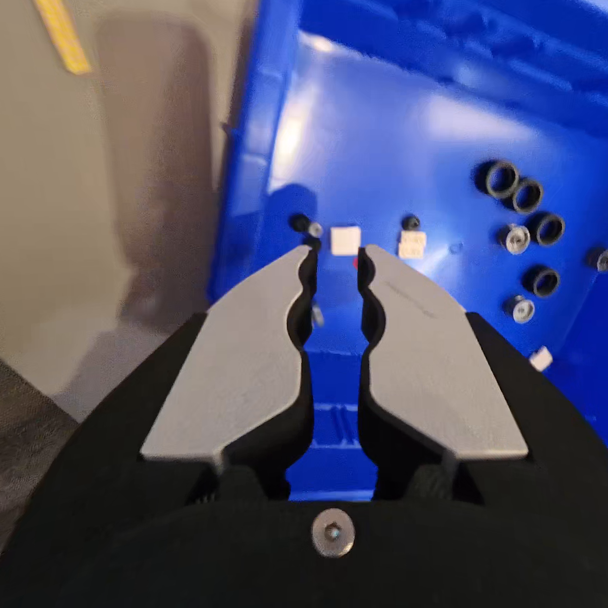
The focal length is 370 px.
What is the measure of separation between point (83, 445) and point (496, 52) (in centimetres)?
19.1

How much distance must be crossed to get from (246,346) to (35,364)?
20.9 centimetres

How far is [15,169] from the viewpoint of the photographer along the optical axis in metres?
0.192

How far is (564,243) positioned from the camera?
0.815ft

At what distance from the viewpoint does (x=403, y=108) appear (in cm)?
19.5

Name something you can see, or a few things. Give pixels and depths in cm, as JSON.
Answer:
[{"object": "yellow strip", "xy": [46, 3], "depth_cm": 16.0}]

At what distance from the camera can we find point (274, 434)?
72 millimetres

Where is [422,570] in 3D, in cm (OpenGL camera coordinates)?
(1.5, -3.3, -4.8)

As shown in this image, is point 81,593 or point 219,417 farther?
point 219,417

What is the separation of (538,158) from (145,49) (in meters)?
0.229

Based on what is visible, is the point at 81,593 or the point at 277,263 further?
the point at 277,263

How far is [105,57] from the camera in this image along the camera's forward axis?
17.5cm

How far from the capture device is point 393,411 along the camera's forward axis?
0.070 m

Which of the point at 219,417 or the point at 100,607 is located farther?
the point at 219,417

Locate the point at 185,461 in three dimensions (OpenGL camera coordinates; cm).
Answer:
(-1.9, -2.6, -6.7)

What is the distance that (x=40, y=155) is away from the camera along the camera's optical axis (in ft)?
0.624

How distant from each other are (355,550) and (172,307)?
20.6 centimetres

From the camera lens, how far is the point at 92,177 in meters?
0.198
